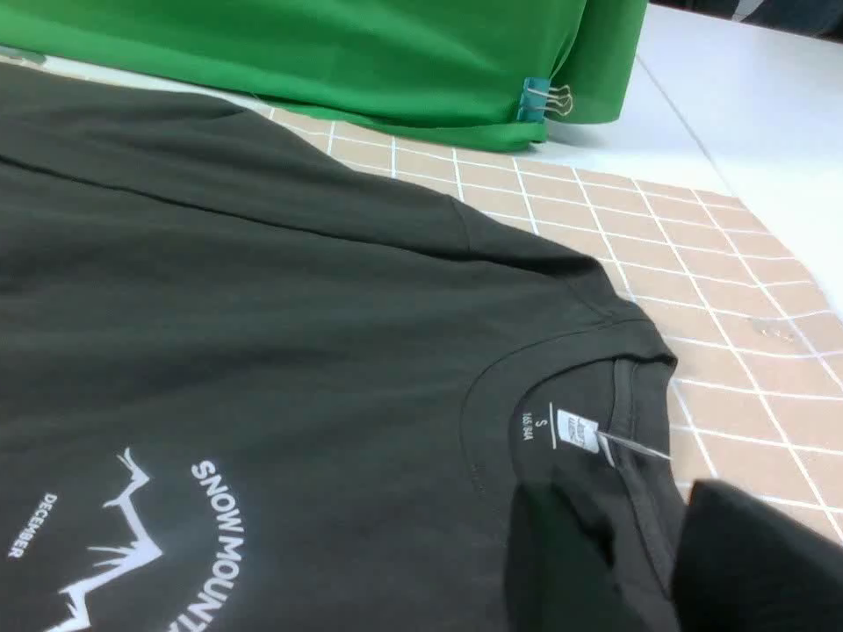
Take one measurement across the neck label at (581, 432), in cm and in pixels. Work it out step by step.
Physical span: about 2.0 cm
Edges: (556, 423), (598, 438)
Span in pixels = sqrt((598 - 556)^2 + (438 - 423)^2) = 45 px
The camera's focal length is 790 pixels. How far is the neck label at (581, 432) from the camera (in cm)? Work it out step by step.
Distance from the camera = focal length * physical span / span in pixels = 790 * 2.0 / 45 = 35.1 cm
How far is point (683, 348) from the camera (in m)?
0.45
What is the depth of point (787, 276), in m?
0.54
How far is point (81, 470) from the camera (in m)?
0.30
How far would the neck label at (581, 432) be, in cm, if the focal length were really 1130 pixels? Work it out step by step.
Distance from the camera = focal length * physical span / span in pixels = 1130 * 2.0 / 45 = 50.2 cm
